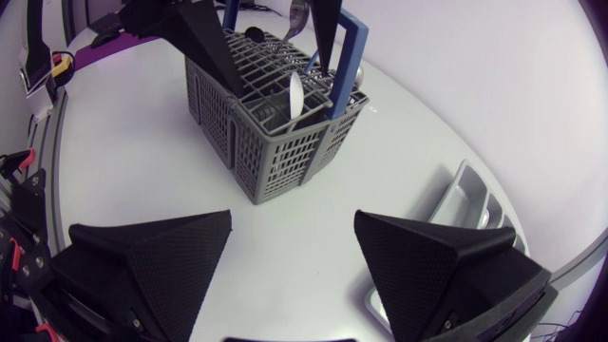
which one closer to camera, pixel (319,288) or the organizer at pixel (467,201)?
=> pixel (319,288)
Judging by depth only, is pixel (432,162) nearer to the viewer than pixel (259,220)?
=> no
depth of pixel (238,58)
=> 9.2 in
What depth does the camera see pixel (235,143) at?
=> 8.8 in
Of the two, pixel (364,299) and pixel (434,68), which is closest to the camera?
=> pixel (364,299)
